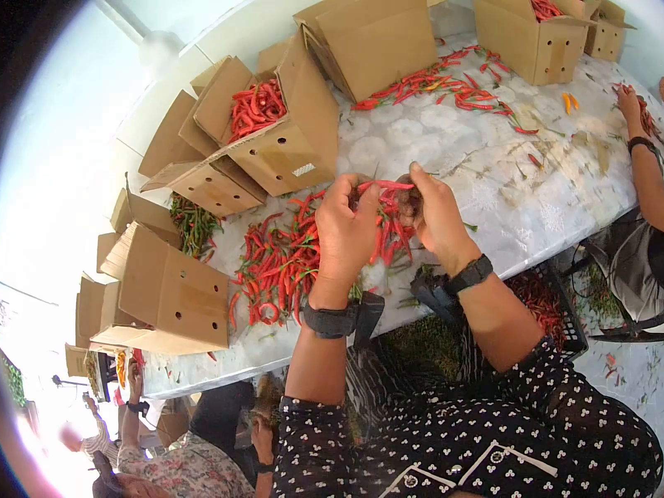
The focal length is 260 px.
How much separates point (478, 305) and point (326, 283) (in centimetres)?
18.5

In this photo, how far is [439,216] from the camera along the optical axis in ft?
0.910

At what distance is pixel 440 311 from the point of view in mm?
301

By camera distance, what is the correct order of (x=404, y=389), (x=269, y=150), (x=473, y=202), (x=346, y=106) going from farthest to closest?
(x=346, y=106)
(x=404, y=389)
(x=269, y=150)
(x=473, y=202)

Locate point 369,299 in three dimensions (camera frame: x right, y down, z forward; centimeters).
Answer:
(4.5, 6.2, 30.7)

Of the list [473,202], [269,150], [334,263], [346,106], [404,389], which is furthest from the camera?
[346,106]

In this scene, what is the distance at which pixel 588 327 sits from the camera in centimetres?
62.9

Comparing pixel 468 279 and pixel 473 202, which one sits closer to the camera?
pixel 468 279

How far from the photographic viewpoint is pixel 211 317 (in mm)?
441

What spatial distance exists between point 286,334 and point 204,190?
32.9 centimetres

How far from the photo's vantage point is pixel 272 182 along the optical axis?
1.592 feet

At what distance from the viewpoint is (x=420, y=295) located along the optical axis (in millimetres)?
313

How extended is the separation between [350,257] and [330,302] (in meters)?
0.055

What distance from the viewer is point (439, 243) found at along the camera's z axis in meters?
0.289

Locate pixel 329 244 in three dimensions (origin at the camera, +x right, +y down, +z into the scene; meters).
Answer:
(-0.002, -0.004, 0.270)

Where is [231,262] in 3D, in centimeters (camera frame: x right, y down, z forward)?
(-22.1, 2.6, 52.8)

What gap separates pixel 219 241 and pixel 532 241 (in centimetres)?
62.9

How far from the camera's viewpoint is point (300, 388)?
0.278m

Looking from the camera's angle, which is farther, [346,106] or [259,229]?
[346,106]

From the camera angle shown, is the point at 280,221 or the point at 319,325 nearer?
the point at 319,325

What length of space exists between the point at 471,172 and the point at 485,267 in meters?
0.190

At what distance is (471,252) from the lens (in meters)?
0.271

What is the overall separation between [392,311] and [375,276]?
60mm
